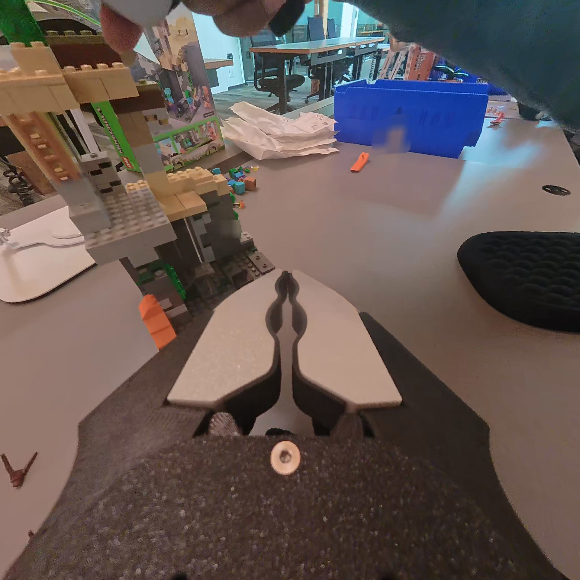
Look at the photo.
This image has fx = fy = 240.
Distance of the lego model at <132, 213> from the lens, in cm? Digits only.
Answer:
16
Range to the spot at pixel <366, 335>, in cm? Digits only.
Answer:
8
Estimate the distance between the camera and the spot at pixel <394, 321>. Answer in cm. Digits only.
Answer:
22
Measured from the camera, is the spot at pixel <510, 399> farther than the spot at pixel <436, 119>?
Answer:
nope
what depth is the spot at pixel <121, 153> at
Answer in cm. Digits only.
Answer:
45
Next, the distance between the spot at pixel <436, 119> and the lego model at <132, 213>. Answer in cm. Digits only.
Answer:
54
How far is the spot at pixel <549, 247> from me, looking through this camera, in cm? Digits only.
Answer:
25
